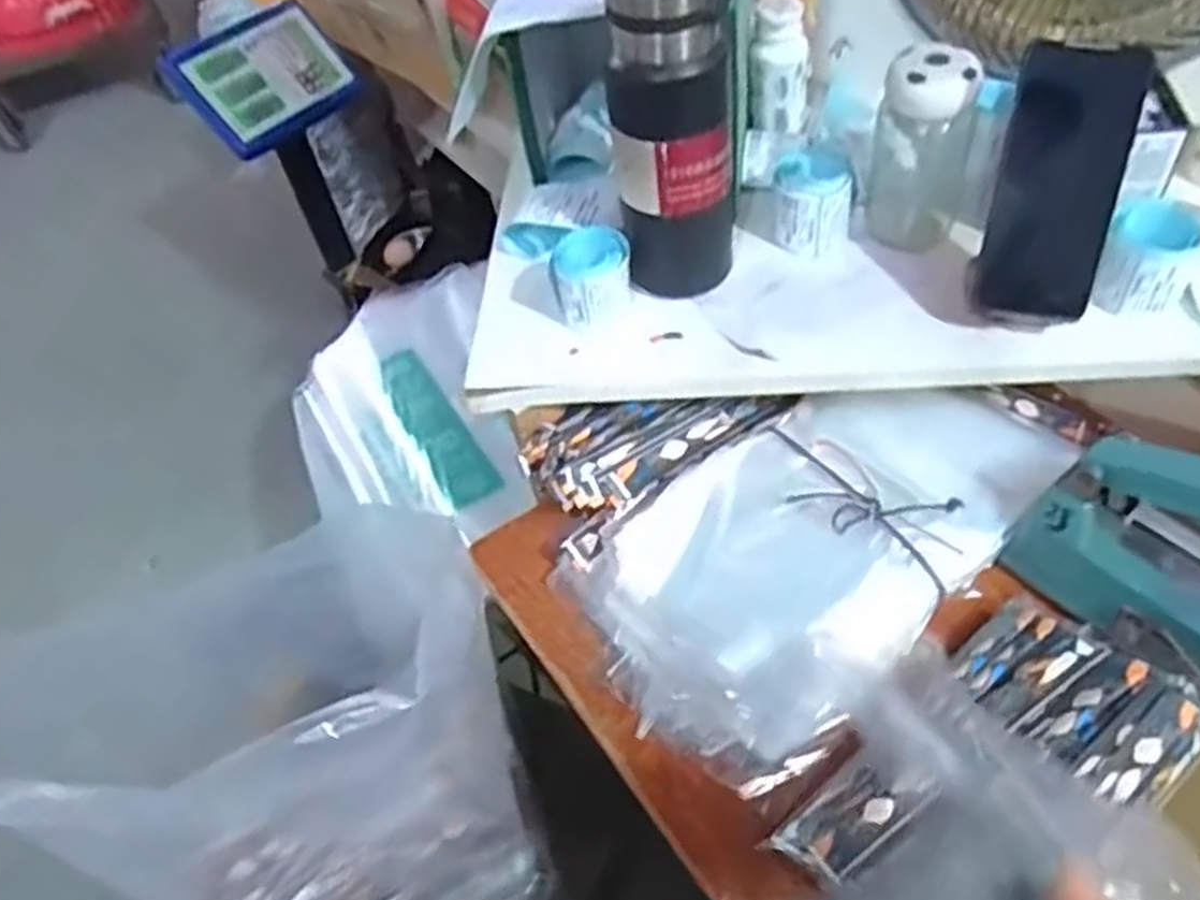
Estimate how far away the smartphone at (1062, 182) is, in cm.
56.5
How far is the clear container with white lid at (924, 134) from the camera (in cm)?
64.5
